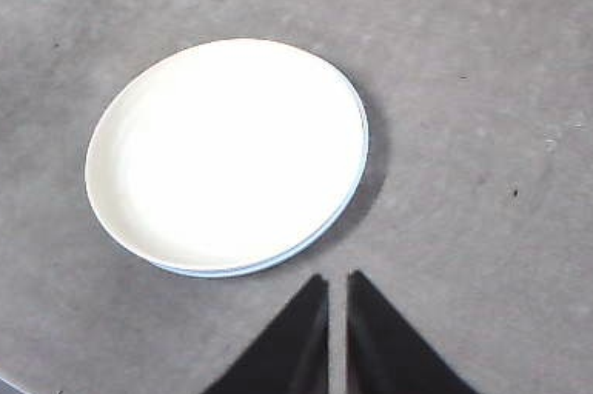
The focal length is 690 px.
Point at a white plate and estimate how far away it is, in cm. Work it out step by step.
Pixel: (227, 154)
Edge pixels: (101, 221), (356, 93)
Apparent size = √((356 − 101)² + (221 − 93)²) = 285 px
Physical size ≈ 20.3 cm
Distance = focal length × physical size / apparent size = 690 × 20.3 / 285 = 49.1 cm
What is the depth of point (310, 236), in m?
0.464
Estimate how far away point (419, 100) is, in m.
0.528
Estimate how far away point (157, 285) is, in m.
0.482
